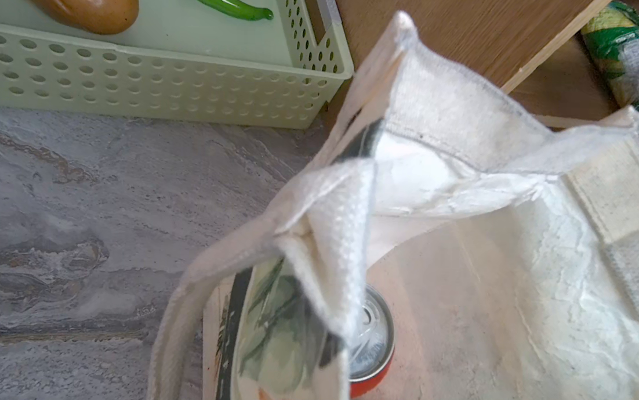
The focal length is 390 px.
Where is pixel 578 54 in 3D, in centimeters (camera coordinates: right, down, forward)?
(24.2, -12.5, 36.2)

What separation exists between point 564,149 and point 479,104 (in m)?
0.06

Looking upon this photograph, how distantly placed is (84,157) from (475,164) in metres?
0.29

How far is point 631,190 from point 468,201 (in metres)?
0.09

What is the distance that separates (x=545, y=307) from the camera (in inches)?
7.98

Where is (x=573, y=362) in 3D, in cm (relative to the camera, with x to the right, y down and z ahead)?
(13.7, 8.2, 19.6)

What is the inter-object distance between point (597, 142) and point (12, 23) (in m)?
0.42

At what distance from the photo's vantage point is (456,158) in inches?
5.95

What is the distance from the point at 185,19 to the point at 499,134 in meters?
0.36

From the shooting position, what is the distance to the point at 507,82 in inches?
9.18

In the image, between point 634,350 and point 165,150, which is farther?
point 165,150

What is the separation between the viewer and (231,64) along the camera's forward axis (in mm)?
308

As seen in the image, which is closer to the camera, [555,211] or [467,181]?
[467,181]

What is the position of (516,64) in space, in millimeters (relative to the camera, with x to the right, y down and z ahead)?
(115, -72, 227)

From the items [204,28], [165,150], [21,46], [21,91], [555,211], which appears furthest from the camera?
[204,28]

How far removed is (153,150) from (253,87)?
0.320 ft

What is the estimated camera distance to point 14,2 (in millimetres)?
344

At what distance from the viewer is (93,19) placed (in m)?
0.34

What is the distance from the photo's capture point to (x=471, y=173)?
0.16 m

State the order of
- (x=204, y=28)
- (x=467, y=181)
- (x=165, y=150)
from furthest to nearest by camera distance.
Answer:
(x=204, y=28)
(x=165, y=150)
(x=467, y=181)

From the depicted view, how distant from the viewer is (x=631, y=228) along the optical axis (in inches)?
7.33

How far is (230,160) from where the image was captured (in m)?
0.37
